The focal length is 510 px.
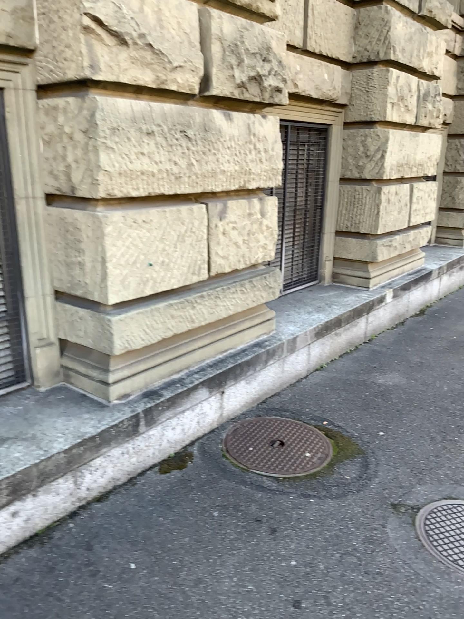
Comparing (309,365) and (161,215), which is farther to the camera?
(309,365)

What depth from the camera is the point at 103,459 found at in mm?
2543

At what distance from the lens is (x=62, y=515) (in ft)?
7.68

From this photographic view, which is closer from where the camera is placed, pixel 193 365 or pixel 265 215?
pixel 193 365

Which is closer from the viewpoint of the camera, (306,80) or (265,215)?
(265,215)

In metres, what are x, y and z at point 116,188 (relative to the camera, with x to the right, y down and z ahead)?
(-0.55, -0.54, 2.46)

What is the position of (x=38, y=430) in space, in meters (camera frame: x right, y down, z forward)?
(-0.89, 0.59, 2.38)

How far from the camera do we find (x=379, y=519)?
2424mm

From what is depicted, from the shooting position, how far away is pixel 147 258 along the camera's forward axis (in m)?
2.71

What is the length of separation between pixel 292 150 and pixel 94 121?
9.29 ft

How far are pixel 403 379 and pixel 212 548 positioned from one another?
2315 mm

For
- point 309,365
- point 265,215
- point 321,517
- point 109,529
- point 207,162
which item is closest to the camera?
point 109,529

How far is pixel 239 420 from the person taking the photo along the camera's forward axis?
3312 millimetres

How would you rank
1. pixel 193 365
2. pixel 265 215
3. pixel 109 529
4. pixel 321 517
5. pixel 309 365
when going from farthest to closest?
pixel 309 365
pixel 265 215
pixel 193 365
pixel 321 517
pixel 109 529

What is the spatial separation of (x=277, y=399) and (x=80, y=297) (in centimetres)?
168

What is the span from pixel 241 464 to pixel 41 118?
2010 mm

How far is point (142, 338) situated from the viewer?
2.79 metres

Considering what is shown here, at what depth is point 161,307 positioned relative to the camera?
9.30 feet

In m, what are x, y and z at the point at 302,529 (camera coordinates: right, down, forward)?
(0.32, 1.02, 2.33)

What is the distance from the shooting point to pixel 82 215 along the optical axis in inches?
95.0

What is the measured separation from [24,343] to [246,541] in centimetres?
155

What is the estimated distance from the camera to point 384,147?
4.93 m

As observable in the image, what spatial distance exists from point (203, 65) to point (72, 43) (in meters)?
0.80
